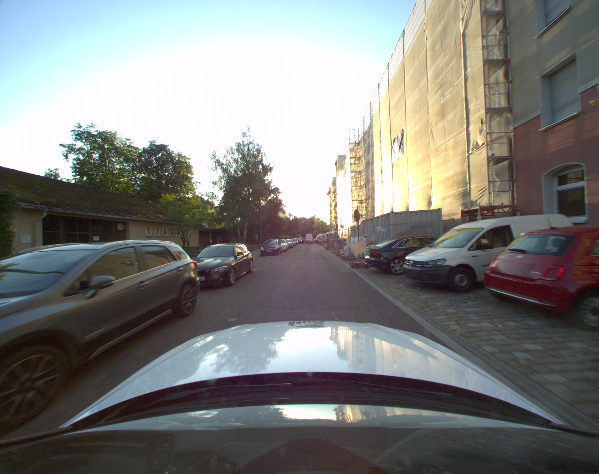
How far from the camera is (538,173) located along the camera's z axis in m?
8.65

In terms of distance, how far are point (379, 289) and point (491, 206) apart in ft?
22.5

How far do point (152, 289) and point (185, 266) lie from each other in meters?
1.15

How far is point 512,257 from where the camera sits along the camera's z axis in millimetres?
4172

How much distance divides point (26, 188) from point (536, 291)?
22895 mm

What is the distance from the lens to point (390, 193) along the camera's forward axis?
20010 mm

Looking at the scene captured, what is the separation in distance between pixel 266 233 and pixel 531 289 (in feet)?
138

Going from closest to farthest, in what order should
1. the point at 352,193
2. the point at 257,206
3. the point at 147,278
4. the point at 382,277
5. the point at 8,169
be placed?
the point at 147,278
the point at 382,277
the point at 8,169
the point at 257,206
the point at 352,193

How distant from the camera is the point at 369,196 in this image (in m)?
27.2

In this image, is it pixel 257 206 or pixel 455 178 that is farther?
pixel 257 206

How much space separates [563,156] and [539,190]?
132 centimetres

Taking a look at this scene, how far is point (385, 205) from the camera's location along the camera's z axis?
21409mm

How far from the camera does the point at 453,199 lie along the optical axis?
44.6ft

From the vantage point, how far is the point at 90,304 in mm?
2559

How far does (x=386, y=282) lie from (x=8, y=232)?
1430 cm

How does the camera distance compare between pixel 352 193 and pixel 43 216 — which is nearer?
pixel 43 216

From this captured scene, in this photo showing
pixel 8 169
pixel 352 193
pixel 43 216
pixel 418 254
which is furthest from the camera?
pixel 352 193

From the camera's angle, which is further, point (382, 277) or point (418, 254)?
point (382, 277)

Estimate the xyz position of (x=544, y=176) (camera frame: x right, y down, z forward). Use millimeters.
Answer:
(9215, -2236, 8563)

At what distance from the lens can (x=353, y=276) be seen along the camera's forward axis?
8.57 m

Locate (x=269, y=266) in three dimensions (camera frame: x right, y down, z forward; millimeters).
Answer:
(-1897, 1658, 12391)

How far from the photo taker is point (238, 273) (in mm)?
8120

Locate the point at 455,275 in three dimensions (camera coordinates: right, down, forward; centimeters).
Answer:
(374, 95, 553)
